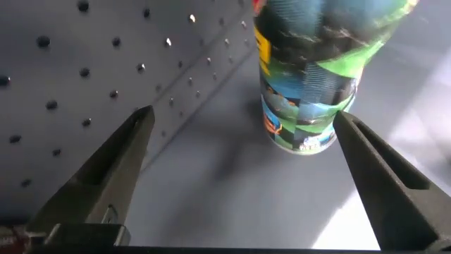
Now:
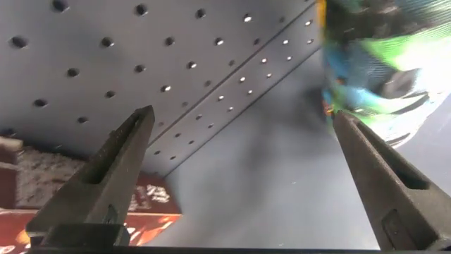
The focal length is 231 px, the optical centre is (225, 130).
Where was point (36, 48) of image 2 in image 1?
out of view
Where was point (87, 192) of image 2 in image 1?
on the gripper
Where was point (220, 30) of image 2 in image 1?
[166, 32]
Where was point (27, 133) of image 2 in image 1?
out of view
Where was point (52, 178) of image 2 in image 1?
out of view
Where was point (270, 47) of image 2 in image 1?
[214, 48]
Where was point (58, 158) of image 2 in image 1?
out of view
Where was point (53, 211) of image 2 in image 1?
on the gripper
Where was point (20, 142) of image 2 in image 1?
out of view
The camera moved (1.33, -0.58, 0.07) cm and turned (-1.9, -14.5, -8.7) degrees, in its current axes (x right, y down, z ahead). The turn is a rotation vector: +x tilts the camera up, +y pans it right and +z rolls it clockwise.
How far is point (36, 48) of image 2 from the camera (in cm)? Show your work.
In image 1: out of view, so can't triangulate
Depth ≈ 9.9 cm
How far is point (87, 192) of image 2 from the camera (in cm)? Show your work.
In image 1: it moves with the camera, so can't triangulate
Depth ≈ 7.4 cm
